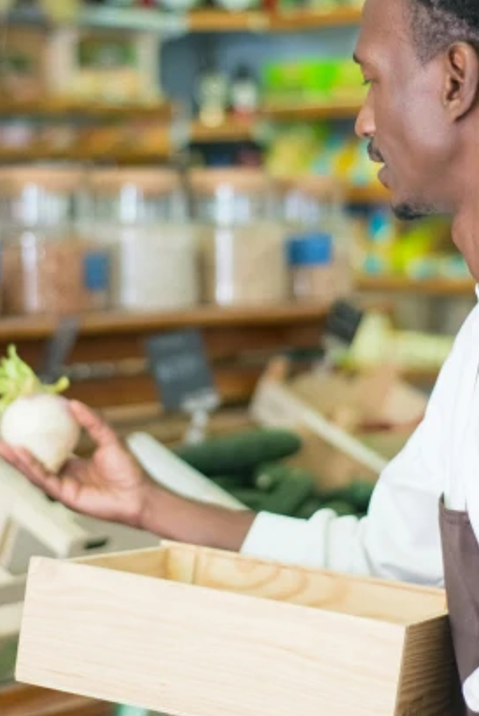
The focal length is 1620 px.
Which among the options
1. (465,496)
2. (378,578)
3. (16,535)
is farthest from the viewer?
(16,535)

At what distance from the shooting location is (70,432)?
204 cm

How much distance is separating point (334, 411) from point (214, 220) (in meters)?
0.53

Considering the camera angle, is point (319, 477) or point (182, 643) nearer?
point (182, 643)

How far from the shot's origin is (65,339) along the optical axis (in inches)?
127

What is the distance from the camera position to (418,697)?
151 cm

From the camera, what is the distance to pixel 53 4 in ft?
23.5

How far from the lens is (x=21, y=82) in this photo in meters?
7.17

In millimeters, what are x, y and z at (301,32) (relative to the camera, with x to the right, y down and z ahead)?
(331, -1740, 8590)

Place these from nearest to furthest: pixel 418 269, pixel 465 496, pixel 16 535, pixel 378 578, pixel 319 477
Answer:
pixel 465 496
pixel 378 578
pixel 16 535
pixel 319 477
pixel 418 269

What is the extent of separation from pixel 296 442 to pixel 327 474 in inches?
5.5

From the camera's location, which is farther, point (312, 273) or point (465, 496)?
point (312, 273)

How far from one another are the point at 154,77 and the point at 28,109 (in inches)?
38.1

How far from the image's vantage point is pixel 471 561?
1487 millimetres

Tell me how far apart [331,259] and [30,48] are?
3.82m

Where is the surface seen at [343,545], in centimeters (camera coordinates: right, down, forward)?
(12, 22, 191)

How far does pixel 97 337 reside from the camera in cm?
350

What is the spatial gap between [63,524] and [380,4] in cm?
102

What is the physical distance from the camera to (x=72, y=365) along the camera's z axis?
3453mm

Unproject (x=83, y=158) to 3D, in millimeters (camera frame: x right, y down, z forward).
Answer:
(-719, -920, 7435)

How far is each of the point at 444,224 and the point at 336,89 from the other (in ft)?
2.67

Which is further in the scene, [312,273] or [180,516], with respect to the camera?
[312,273]

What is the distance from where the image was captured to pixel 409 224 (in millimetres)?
7297
